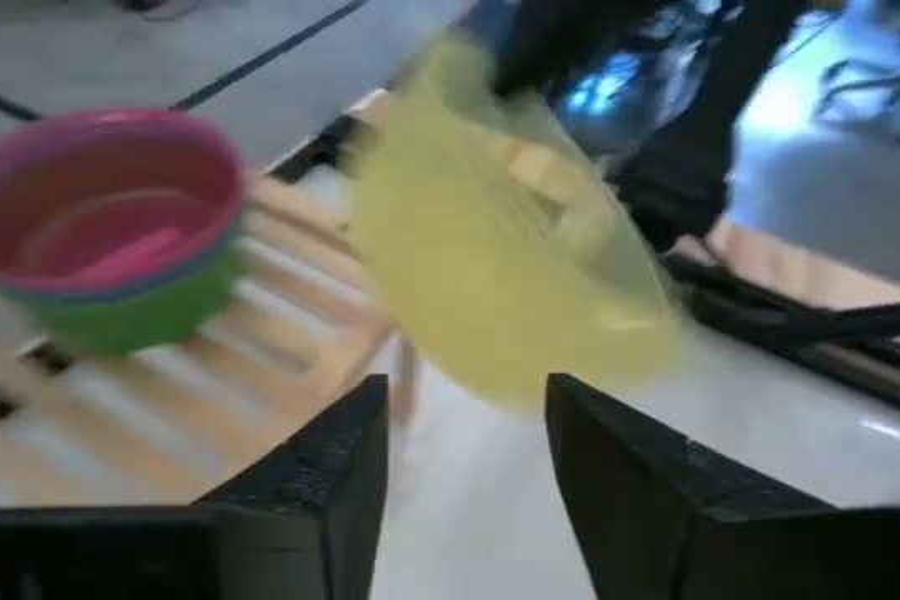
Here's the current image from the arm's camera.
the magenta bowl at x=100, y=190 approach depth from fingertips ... 17 centimetres
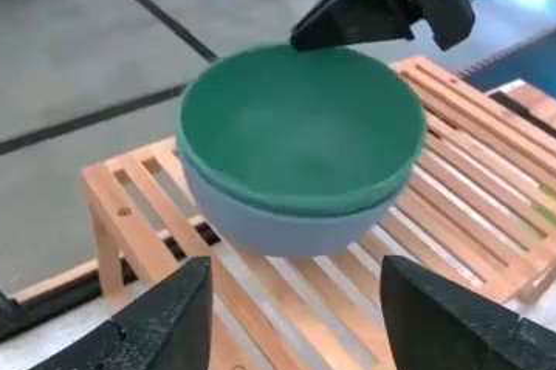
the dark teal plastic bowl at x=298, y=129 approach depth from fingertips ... 26 centimetres
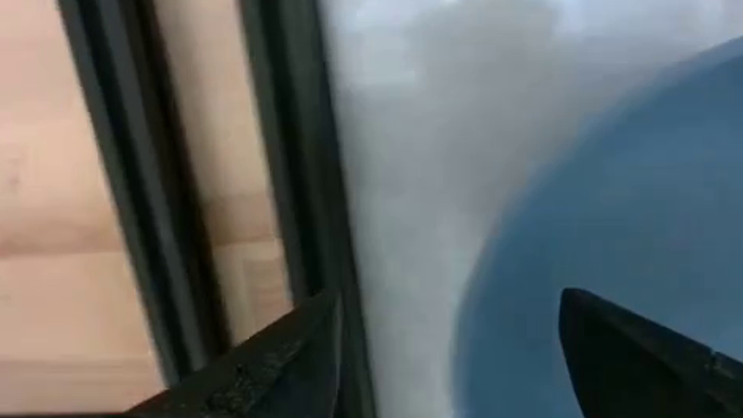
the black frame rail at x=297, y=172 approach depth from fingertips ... 7 centimetres
